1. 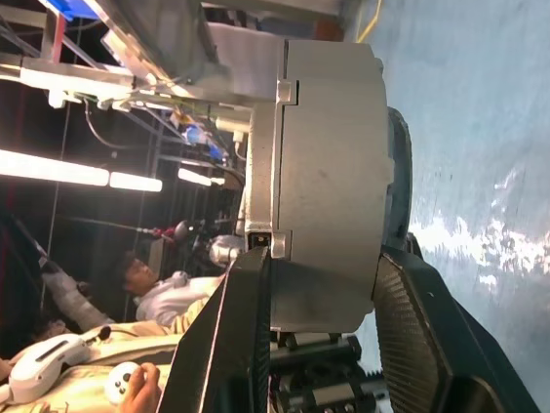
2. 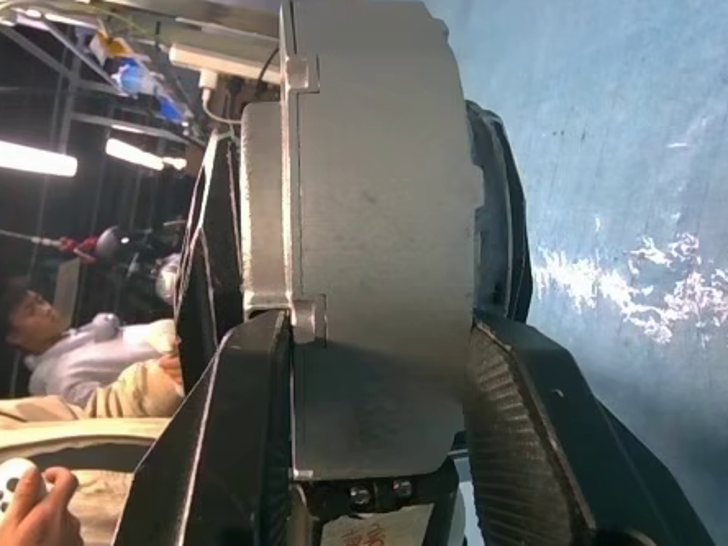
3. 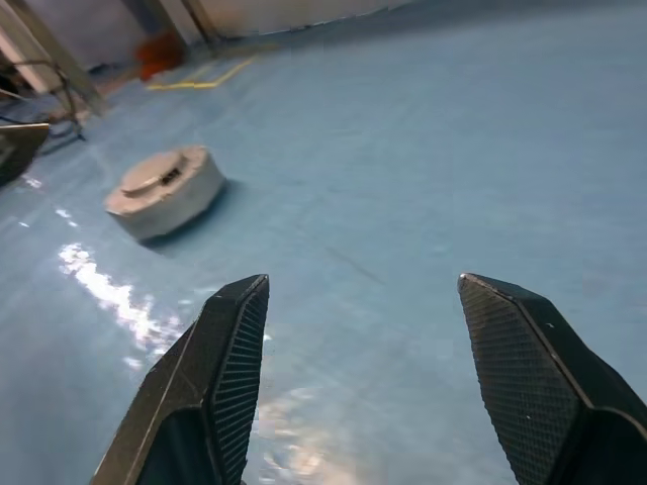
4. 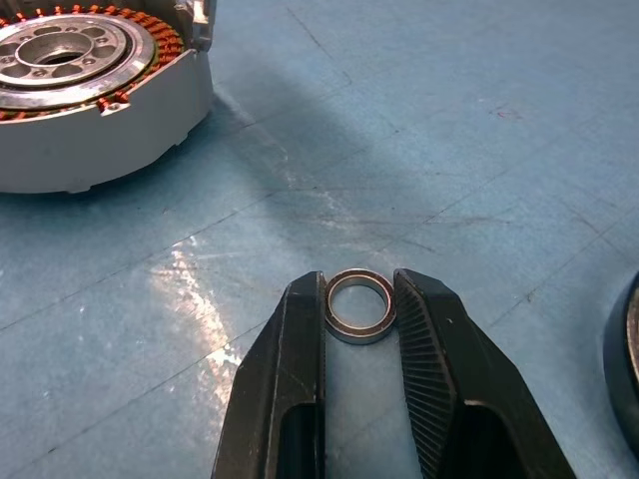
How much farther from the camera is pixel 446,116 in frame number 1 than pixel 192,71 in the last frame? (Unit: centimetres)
16.3
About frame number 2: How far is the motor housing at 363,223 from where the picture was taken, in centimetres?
8.9
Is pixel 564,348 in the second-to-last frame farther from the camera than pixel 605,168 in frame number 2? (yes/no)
no
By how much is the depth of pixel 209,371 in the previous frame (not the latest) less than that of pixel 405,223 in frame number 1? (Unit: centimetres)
4.3
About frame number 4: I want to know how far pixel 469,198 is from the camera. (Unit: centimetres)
12.7
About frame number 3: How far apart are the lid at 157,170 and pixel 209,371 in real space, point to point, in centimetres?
29.4
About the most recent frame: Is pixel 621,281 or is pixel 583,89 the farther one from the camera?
pixel 583,89
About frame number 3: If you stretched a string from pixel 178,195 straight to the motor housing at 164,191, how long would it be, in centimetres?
1.1
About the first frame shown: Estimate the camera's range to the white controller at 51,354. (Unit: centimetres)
80.0
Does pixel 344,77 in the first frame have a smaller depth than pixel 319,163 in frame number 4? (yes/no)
yes
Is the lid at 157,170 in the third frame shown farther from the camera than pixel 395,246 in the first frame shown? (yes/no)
yes
